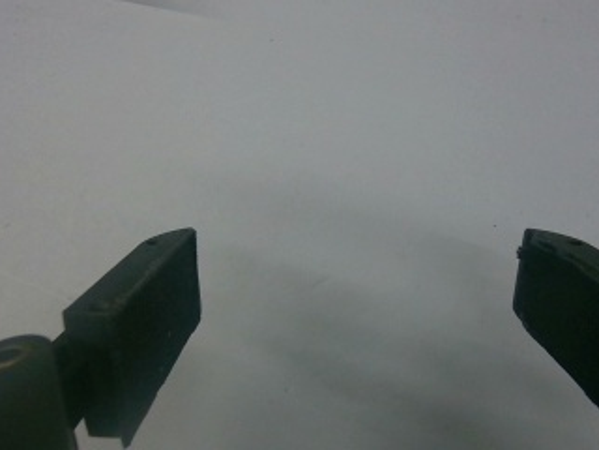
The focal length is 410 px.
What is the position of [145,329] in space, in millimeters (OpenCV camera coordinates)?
(-27, 18, 73)

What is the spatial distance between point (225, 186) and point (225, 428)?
8.7 centimetres

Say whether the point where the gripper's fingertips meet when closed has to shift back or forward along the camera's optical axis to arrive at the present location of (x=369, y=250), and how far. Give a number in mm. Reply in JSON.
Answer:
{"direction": "forward", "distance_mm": 32}

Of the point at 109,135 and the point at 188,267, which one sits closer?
the point at 188,267

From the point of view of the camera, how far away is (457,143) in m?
0.165

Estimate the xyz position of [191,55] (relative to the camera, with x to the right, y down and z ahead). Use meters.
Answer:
(-0.053, -0.084, 0.204)

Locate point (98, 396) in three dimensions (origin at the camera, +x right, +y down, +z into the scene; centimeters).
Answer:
(-3.3, 2.8, 6.7)

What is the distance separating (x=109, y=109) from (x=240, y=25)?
80mm

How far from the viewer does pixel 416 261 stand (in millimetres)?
141

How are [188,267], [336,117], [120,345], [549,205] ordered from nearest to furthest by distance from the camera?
[120,345] < [188,267] < [549,205] < [336,117]

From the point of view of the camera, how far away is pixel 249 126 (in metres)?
0.177

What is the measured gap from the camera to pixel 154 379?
7.8cm

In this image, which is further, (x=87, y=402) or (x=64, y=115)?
(x=64, y=115)

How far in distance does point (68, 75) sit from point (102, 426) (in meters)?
0.188

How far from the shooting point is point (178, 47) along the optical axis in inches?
8.17

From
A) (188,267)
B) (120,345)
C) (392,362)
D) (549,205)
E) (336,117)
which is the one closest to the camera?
(120,345)

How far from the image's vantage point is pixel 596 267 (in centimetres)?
7.1

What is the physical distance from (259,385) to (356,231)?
0.062 m

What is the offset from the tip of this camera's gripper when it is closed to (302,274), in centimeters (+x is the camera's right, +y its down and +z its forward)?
(-1.3, 0.9, 3.0)

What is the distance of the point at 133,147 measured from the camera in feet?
0.578

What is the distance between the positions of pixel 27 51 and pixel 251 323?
0.627 feet

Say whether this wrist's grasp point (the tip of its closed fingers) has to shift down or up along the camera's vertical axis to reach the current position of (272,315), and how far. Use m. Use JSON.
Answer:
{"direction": "down", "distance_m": 0.021}

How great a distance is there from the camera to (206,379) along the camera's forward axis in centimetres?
12.6

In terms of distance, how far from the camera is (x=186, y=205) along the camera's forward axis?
0.159m

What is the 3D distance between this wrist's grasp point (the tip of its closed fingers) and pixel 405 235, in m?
0.042

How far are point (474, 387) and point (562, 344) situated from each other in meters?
0.047

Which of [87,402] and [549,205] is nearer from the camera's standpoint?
[87,402]
